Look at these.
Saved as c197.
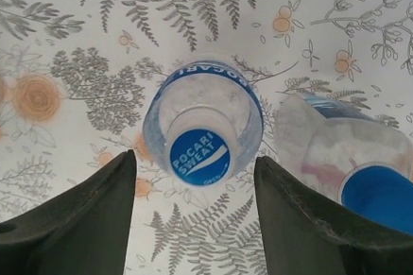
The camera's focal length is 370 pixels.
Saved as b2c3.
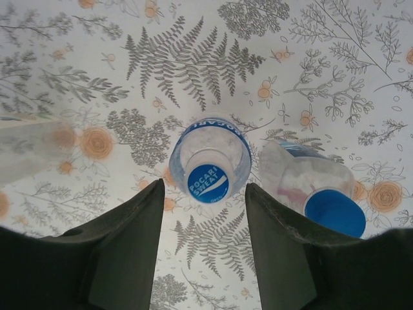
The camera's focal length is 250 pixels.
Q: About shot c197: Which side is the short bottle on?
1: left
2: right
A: 2: right
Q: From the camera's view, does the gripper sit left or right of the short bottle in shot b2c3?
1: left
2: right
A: 1: left
